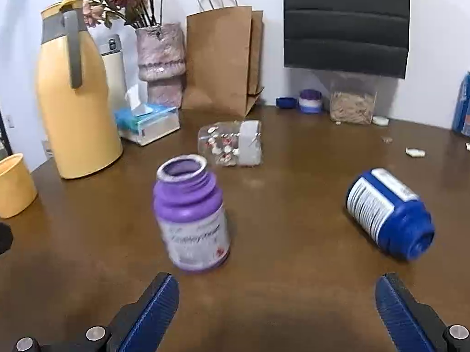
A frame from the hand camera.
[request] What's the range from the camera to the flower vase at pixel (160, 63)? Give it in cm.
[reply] about 59.7 centimetres
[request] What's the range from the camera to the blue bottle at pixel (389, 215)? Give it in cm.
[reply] about 24.6 centimetres
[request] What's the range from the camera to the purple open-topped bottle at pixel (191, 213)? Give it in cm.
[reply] about 21.7 centimetres
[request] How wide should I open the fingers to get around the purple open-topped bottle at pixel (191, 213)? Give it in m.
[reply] about 0.058 metres
